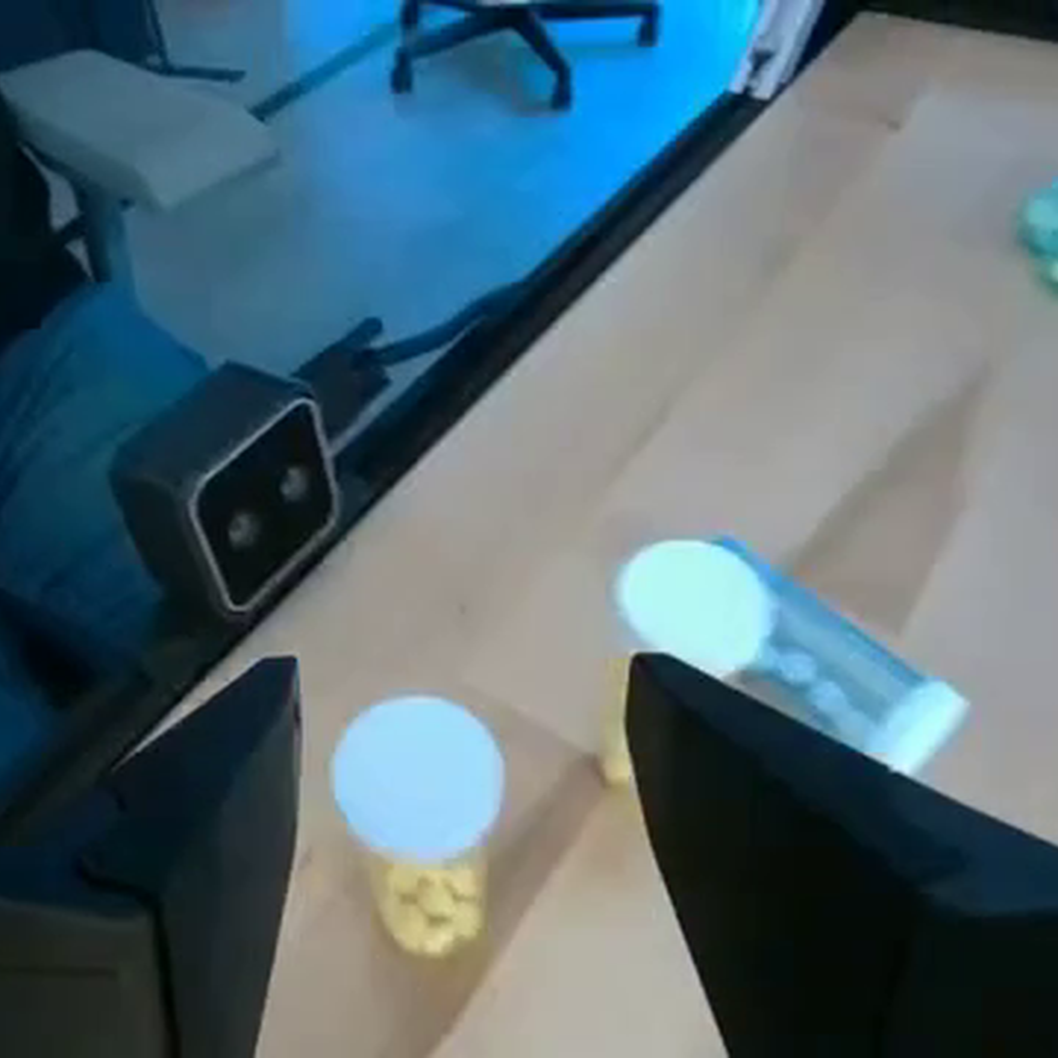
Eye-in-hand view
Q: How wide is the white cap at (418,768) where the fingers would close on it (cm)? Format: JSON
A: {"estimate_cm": 3}
